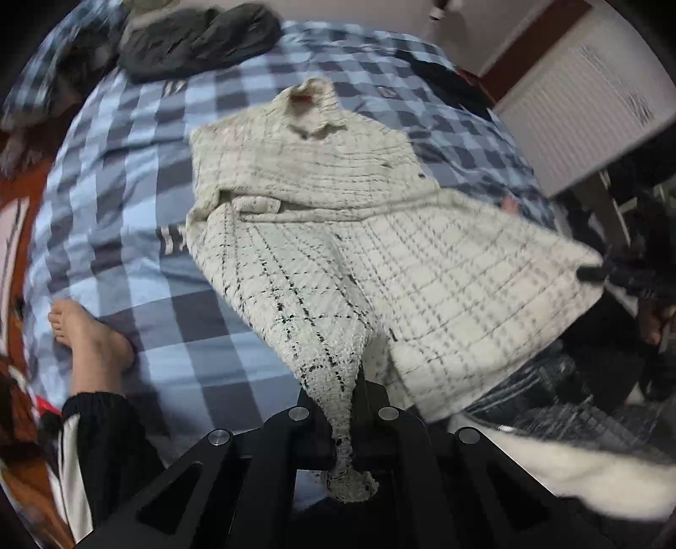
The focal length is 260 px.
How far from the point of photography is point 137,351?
0.328m

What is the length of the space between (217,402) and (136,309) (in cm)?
21.4

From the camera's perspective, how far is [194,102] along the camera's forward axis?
0.442 metres

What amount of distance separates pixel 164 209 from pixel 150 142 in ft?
0.628

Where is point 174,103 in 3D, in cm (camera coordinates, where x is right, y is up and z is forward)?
(-42.9, 48.2, 42.8)

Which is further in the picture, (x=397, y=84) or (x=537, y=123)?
(x=537, y=123)

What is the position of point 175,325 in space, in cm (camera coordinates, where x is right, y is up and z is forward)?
(-27.0, -5.4, 35.8)

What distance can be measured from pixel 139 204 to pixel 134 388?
13.29 inches

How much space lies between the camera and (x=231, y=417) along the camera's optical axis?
0.350 meters

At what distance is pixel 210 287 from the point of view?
386 mm

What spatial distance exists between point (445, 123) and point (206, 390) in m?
0.932

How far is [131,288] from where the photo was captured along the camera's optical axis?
0.346 meters

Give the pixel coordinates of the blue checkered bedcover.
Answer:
(127,177)

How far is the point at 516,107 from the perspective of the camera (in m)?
1.178

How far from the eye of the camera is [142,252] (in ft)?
1.161

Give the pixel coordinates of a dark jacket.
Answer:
(198, 40)

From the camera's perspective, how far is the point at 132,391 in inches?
12.06

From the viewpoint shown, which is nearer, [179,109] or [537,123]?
[179,109]

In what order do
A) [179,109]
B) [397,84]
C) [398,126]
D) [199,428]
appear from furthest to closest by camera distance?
[397,84] → [398,126] → [179,109] → [199,428]
